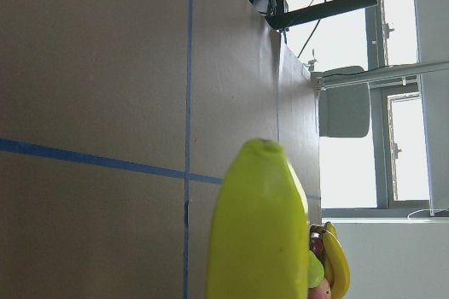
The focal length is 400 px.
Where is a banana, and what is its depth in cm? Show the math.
Position in the image: (258, 257)
Edges: (209, 250), (307, 254)
Apparent size = √((307 − 209)² + (254 − 250)²) = 98 px
True size ≈ 3.3 cm
Depth = focal length × true size ÷ apparent size = 400 × 3.3 ÷ 98 = 13.5 cm
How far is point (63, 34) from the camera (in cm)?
40.2
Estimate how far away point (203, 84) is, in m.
0.65
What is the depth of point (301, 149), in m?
1.13
